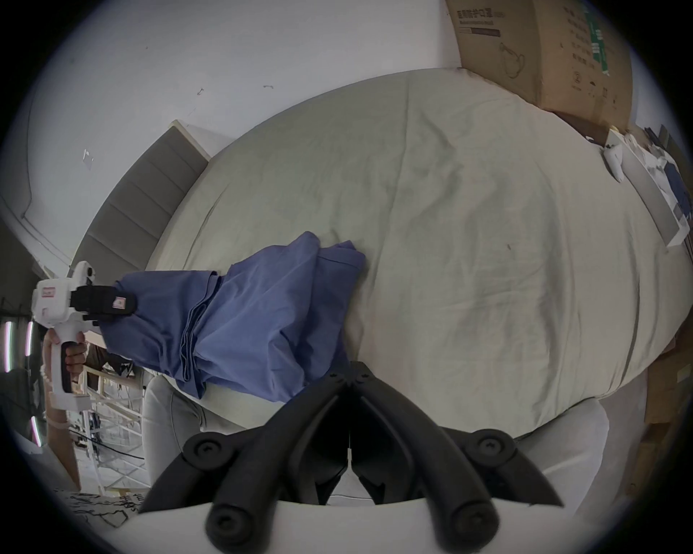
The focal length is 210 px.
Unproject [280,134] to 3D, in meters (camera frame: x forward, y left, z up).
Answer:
(0.547, 0.214, 0.470)

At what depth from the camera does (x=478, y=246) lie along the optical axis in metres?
0.18

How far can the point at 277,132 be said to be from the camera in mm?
573

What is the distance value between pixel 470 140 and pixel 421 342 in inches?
12.76

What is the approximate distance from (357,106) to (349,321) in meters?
0.59

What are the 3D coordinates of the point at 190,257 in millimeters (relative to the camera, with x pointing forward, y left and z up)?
(396, 372, 47)

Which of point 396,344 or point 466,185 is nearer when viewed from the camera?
point 396,344

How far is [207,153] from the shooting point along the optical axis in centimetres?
95.2

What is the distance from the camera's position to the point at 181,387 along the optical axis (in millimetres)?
212

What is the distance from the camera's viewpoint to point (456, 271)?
0.584 ft

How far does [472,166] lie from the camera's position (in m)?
0.22

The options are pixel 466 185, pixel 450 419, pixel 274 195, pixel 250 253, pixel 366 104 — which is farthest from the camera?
pixel 366 104

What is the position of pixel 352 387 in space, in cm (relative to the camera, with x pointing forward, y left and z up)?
(7.7, -0.2, -4.5)

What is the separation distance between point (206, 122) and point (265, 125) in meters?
0.46

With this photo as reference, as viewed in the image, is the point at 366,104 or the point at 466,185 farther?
the point at 366,104

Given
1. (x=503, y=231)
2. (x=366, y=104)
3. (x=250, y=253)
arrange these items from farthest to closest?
1. (x=366, y=104)
2. (x=250, y=253)
3. (x=503, y=231)

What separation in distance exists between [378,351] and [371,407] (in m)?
0.11

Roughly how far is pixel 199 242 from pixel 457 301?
0.52 metres

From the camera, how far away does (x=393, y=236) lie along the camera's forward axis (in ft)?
0.72

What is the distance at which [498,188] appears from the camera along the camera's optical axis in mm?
196

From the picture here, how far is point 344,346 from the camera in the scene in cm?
18.5

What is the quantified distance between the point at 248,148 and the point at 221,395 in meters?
0.79

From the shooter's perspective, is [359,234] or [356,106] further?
[356,106]
